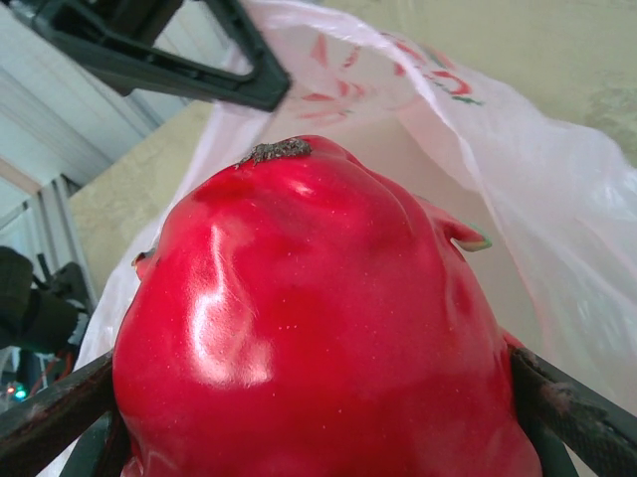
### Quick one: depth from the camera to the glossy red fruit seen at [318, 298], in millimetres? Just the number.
60

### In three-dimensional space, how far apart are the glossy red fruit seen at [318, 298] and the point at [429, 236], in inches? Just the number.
1.0

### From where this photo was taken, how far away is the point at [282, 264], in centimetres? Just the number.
6.1

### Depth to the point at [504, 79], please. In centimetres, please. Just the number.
43.6

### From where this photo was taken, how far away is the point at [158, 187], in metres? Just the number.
0.552

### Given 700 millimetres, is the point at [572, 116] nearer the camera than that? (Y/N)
Y.

